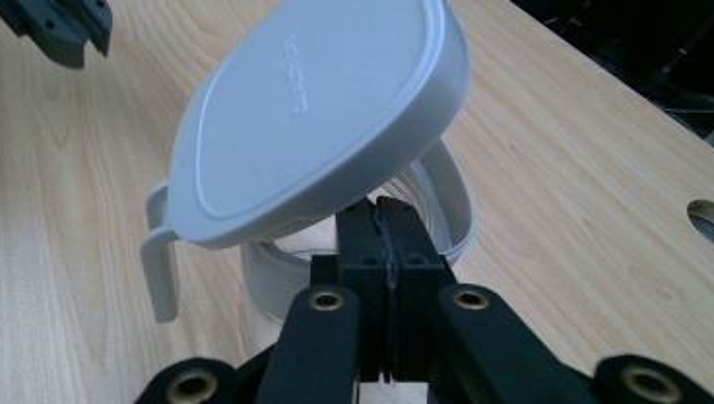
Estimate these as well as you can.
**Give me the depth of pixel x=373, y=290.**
Roughly 3 in.

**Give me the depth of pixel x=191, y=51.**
Roughly 13 in.

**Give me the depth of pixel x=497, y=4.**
Roughly 19 in.

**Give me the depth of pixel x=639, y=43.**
Roughly 66 in.

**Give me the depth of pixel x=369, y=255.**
Roughly 3 in.

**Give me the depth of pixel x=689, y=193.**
Roughly 13 in.

